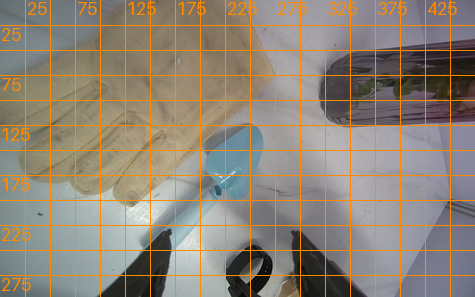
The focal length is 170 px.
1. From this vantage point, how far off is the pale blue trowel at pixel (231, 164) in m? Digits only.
0.192
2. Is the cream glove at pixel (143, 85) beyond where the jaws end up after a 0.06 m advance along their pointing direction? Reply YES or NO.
YES
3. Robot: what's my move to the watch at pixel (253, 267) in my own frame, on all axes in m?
right: 0.033, down: 0.199, forward: 0.097
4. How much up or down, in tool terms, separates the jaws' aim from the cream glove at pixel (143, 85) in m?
up: 0.065
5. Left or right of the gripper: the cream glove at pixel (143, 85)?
left
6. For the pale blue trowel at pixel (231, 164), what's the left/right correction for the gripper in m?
left: 0.003
